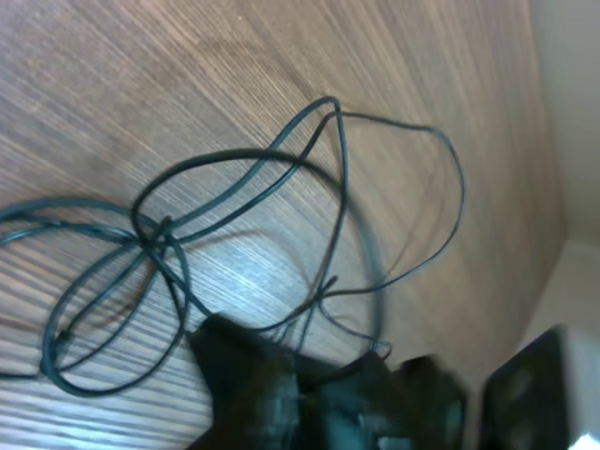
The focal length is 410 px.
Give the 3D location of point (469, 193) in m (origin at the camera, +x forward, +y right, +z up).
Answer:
(0.499, 0.215, 0.040)

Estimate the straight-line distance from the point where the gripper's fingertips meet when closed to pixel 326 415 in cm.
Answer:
3.4

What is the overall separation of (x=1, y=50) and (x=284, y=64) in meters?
0.152

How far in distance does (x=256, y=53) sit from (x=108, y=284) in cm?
16.5

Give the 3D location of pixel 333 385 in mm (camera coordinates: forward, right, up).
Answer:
(127, 11, -50)

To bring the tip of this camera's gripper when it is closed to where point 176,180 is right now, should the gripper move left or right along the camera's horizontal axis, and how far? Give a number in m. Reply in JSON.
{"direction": "left", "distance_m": 0.079}

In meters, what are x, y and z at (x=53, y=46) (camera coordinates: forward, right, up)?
(0.192, -0.112, 0.081)

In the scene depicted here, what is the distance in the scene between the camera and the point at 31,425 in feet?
0.759

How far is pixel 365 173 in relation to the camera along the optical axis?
358 millimetres

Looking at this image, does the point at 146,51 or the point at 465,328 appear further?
the point at 465,328

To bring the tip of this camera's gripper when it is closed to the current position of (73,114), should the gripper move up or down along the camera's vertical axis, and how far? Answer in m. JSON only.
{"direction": "up", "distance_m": 0.088}

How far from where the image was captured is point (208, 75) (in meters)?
0.242

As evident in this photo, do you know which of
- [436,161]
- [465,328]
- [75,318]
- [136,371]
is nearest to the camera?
[75,318]

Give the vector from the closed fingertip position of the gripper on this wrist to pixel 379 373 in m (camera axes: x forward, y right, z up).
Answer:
(0.037, 0.020, -0.015)

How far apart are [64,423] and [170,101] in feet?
0.639

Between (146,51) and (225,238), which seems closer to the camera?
(146,51)

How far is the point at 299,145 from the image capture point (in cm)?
30.1

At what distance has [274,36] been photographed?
0.862ft

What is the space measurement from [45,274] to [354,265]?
0.815 ft

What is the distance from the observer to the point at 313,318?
0.364 m

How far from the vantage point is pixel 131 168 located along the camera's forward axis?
9.00 inches

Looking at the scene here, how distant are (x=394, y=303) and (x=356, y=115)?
0.729 feet

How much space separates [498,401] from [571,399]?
0.108 ft

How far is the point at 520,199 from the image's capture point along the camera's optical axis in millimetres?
622

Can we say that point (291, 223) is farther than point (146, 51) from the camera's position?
Yes

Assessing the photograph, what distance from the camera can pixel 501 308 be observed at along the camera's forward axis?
27.69 inches

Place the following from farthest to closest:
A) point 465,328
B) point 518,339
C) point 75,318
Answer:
point 518,339 > point 465,328 > point 75,318
